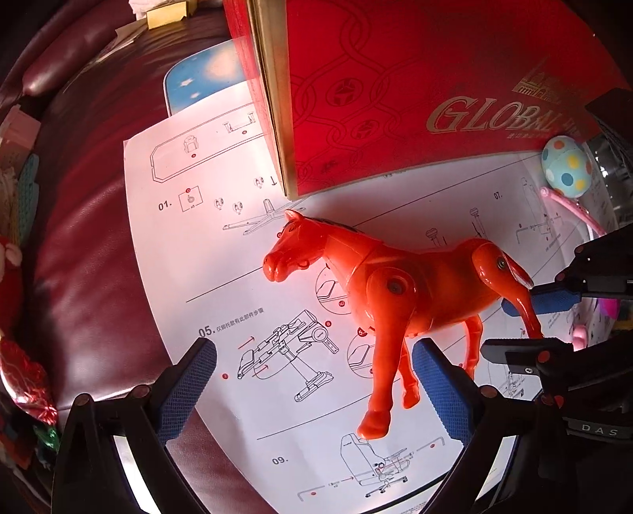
[request] Depth-wise, how much farther is the spot at x=199, y=78 than the spot at x=402, y=303?
[reply] Around 8 cm.
[request] Find the distance between the spot at x=278, y=410 and the camera.
[reply] Around 14 cm.
[request] Could you check which is nearer to the camera, the spot at x=482, y=232 or the spot at x=272, y=467?
[reply] The spot at x=272, y=467.
[request] Need depth of the spot at x=332, y=298 from the camera.
[reply] Around 15 cm.
[request] Please verify whether the lens is less than 7 cm from the spot at x=385, y=237.
[reply] Nope.
